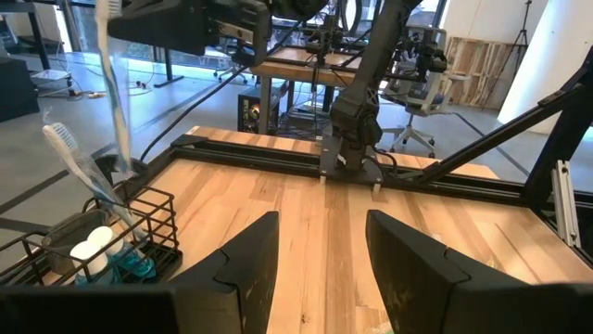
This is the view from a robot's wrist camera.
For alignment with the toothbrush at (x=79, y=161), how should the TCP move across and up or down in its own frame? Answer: Shift 21.8 centimeters left and 3.3 centimeters down.
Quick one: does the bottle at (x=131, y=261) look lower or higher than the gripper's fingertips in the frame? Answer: In the frame, the bottle at (x=131, y=261) appears lower than the gripper's fingertips.
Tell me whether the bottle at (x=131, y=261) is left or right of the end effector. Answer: Left.
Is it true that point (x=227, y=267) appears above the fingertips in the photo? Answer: No.
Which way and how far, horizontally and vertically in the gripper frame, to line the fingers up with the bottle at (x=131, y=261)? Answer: Move the gripper 18.0 centimeters left and 13.4 centimeters down.
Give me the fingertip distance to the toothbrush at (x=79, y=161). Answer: My estimate: 27.7 centimeters.
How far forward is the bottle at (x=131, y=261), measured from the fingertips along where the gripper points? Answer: Roughly 15.4 centimeters.
